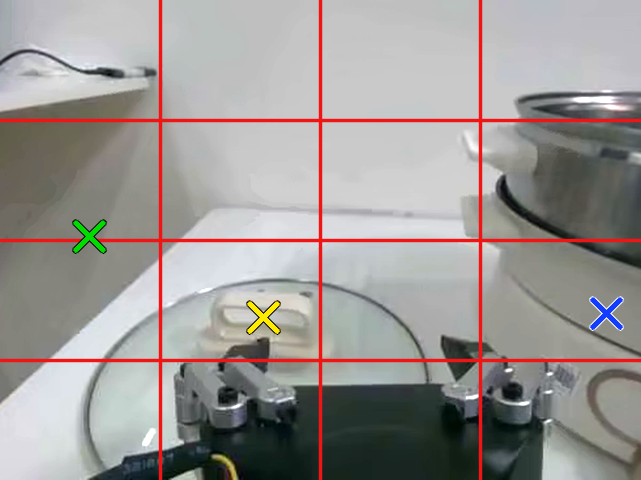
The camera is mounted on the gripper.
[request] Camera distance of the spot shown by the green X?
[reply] The spot shown by the green X sits about 850 mm away.
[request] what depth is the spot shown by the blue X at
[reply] Around 259 mm.
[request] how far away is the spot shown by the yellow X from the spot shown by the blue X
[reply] That's roughly 247 mm.
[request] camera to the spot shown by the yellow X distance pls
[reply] The spot shown by the yellow X sits about 360 mm away.
